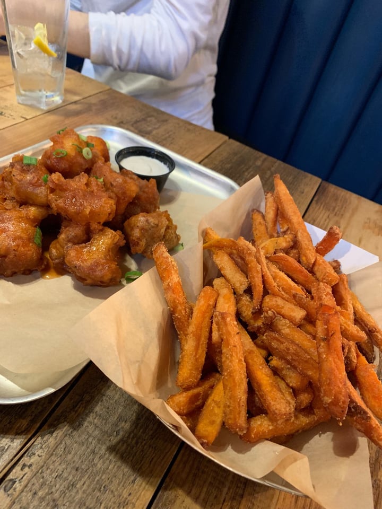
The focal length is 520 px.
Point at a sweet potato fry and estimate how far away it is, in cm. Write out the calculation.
Pixel: (233, 374)
Endpoints: (227, 313), (238, 434)
Span in the image = √((238 − 227)² + (434 − 313)²) = 121 px
Actual span ≈ 8.2 cm
Depth = focal length × actual span ÷ span in the image = 520 × 8.2 ÷ 121 = 35.2 cm
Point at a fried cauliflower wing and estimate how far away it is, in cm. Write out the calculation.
Pixel: (80, 199)
Endpoints: (48, 186), (114, 211)
Span in the image = √((114 − 48)² + (211 − 186)²) = 71 px
Actual span ≈ 6.2 cm
Depth = focal length × actual span ÷ span in the image = 520 × 6.2 ÷ 71 = 45.4 cm
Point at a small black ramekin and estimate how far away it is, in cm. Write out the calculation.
Pixel: (147, 154)
Endpoints: (118, 150), (171, 172)
Span in the image = √((171 − 118)² + (172 − 150)²) = 57 px
Actual span ≈ 6.2 cm
Depth = focal length × actual span ÷ span in the image = 520 × 6.2 ÷ 57 = 56.6 cm
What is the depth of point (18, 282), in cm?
44.8
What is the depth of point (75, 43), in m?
0.699
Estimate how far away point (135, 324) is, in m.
0.376
